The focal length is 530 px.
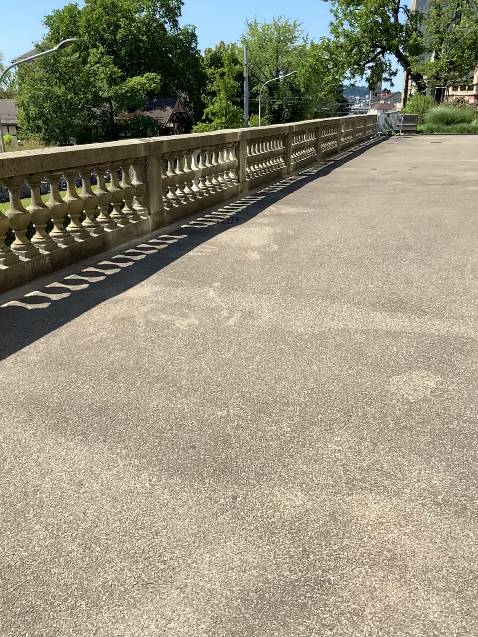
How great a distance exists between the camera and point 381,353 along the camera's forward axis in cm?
337

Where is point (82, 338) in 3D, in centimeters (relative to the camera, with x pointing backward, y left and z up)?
(-357, 105, -18)

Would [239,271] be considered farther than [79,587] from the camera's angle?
Yes

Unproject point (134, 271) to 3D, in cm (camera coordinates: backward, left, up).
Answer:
(-497, 97, 38)

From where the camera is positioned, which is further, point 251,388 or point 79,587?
point 251,388

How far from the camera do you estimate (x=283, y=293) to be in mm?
4383

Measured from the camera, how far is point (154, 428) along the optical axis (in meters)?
2.60

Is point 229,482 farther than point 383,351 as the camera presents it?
No

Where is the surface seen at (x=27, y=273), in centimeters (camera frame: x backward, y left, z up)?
(-486, 193, 35)

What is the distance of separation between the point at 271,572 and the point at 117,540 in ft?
1.85

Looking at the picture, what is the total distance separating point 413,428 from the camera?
2.60 meters

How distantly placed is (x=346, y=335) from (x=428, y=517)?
1703mm

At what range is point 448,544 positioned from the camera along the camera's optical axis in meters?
1.91

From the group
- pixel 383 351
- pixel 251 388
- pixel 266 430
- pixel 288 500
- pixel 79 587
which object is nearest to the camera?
pixel 79 587

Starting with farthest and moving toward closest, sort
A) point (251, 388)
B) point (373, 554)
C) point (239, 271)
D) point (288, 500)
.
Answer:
point (239, 271), point (251, 388), point (288, 500), point (373, 554)

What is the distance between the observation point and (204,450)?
2430 millimetres

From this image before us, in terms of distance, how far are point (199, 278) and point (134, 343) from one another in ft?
4.56

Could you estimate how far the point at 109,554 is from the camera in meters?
1.85

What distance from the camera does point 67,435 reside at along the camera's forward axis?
8.27ft

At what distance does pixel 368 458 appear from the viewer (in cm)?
238

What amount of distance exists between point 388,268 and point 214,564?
12.1 feet

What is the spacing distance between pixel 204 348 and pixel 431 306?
185 centimetres

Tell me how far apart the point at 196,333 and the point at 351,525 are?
1.91 m
